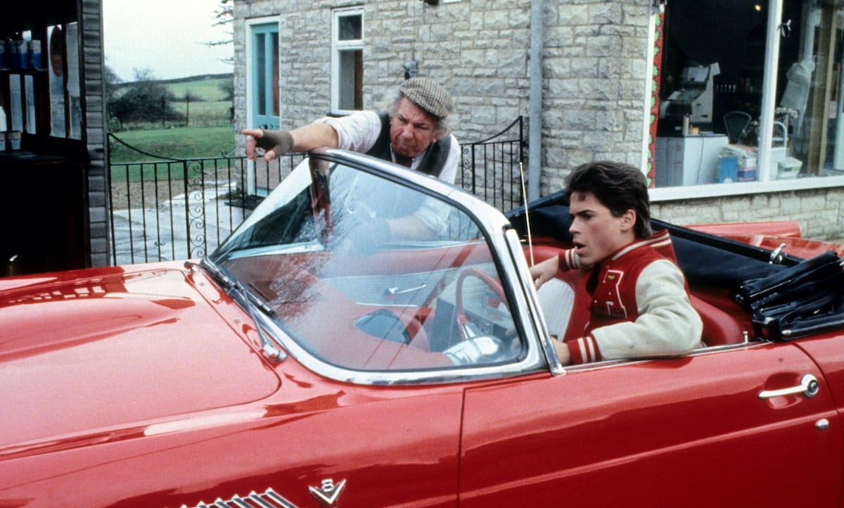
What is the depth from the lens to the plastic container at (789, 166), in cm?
953.9
